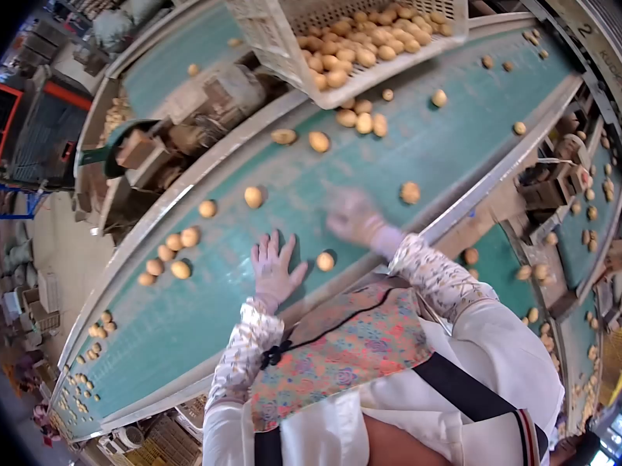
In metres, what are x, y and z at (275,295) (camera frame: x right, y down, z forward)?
(-0.073, 0.126, 0.470)

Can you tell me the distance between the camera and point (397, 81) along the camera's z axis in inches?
21.03

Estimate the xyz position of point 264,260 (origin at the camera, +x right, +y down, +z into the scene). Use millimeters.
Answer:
(-104, 61, 523)

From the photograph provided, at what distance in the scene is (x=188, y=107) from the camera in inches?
15.84

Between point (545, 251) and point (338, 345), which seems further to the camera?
point (545, 251)

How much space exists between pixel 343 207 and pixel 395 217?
169 mm

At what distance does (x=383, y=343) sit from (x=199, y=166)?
54.0 centimetres

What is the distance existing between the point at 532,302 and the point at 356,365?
106.2 cm

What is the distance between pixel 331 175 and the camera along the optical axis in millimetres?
564

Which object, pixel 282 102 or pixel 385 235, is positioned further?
pixel 282 102

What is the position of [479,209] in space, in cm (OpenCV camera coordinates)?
(54.7, -7.8, 64.1)

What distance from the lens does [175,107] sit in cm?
40.6

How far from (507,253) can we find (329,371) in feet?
2.929

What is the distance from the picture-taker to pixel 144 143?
15.51 inches

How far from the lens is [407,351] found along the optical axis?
0.218 meters

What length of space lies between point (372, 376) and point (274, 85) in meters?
0.714

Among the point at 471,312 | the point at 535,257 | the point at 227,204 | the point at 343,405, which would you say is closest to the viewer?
the point at 343,405

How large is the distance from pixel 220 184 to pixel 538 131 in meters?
1.053

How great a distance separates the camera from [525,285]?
691mm

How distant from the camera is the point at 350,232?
1.528 feet

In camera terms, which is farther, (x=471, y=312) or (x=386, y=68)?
(x=386, y=68)

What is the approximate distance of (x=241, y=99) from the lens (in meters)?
0.481

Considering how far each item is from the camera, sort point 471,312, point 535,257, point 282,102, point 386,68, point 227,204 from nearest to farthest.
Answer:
1. point 471,312
2. point 386,68
3. point 282,102
4. point 227,204
5. point 535,257
